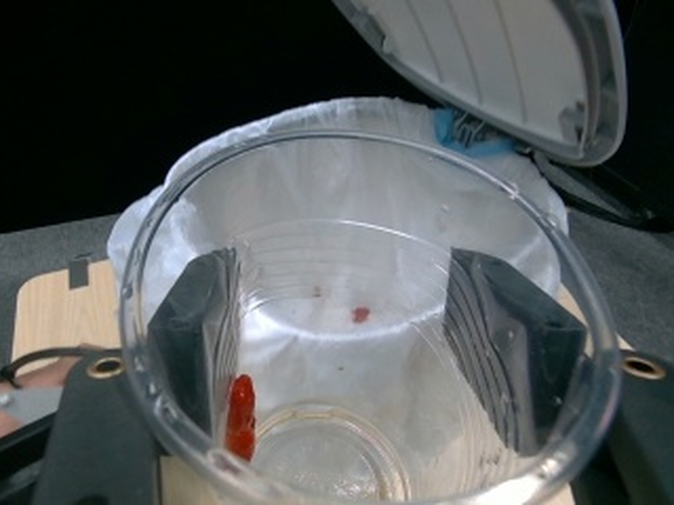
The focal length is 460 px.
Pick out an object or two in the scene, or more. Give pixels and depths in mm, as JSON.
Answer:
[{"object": "open lid", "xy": [500, 64], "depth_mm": 237}]

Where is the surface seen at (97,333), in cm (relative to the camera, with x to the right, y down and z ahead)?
(-24.7, 8.4, 45.4)

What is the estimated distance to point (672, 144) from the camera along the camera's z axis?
1450 mm

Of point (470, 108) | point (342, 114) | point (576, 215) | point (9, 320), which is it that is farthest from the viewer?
point (576, 215)

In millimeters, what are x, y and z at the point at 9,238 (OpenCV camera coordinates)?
(-1075, -45, 1418)

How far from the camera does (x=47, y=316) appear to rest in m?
0.47

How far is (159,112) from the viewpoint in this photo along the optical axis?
1204 mm

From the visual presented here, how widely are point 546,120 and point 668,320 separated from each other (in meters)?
1.39

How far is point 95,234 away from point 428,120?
142.2cm

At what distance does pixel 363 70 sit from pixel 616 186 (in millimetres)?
983

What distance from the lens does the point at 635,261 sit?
4.944 feet

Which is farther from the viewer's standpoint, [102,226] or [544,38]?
[102,226]

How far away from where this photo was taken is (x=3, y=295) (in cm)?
125.9

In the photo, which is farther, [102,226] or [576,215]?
[576,215]

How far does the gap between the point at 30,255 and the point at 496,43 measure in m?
1.56

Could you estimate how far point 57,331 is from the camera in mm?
453

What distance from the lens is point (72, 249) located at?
1402 millimetres

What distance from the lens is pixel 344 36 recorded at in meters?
1.23
